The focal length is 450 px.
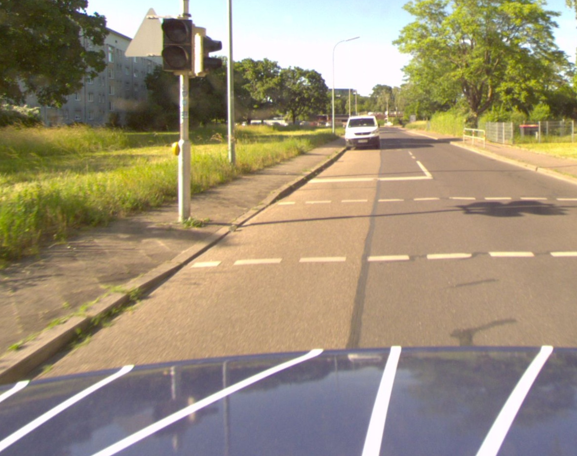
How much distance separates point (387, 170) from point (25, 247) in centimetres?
1057

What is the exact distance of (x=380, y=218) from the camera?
307 inches

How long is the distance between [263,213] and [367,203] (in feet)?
6.58

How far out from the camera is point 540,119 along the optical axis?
91.3 feet

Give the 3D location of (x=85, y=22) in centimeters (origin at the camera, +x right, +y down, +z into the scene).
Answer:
(-1393, -1444, 3325)

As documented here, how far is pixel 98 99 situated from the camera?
7434cm

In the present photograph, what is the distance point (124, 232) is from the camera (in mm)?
7539

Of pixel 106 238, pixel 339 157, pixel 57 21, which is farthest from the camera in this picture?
pixel 57 21

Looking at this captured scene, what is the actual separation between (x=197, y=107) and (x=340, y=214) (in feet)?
210

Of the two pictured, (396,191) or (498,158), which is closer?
(396,191)

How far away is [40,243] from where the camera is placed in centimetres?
662

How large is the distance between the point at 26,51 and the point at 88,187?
72.5ft

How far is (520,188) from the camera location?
400 inches

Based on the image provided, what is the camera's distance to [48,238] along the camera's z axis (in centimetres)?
683

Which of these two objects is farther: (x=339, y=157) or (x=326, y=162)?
(x=339, y=157)

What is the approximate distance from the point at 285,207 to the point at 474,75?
95.0 feet

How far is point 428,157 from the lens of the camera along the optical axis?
19.0 m

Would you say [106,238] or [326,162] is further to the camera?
[326,162]

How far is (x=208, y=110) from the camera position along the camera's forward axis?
64.6 meters

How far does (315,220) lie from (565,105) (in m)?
64.3

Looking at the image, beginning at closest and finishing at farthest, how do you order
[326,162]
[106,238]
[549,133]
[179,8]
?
[179,8] → [106,238] → [326,162] → [549,133]

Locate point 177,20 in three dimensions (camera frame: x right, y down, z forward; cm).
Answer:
(-157, -298, 653)

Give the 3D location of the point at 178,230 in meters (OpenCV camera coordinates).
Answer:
(-1.49, -0.02, 7.24)
